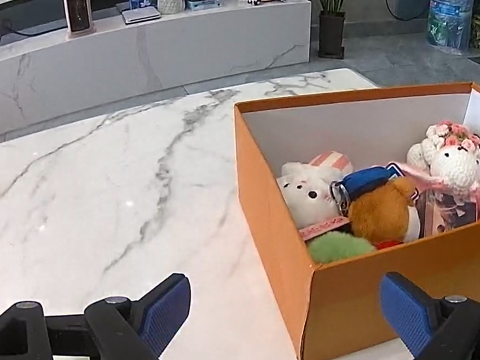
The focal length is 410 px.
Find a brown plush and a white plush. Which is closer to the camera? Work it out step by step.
Brown plush: at (387, 212), depth ≈ 31.1 cm
White plush: at (307, 195), depth ≈ 35.6 cm
Comparison: 31.1 < 35.6
Closer to the camera: brown plush
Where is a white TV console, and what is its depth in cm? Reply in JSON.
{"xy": [94, 58], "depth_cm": 142.0}
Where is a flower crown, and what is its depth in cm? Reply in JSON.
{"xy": [450, 138], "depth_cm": 42.0}
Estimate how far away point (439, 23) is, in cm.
214.9
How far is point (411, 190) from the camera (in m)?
0.32
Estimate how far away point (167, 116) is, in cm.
60.6
